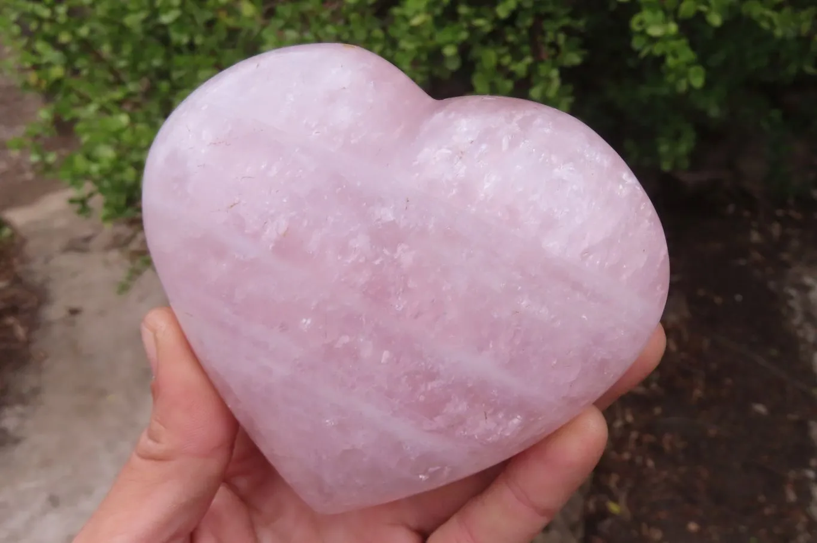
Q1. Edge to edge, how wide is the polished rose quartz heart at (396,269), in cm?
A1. 13.0 cm wide.

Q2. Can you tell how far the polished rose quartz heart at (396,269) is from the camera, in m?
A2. Somewhere near 0.246 m.

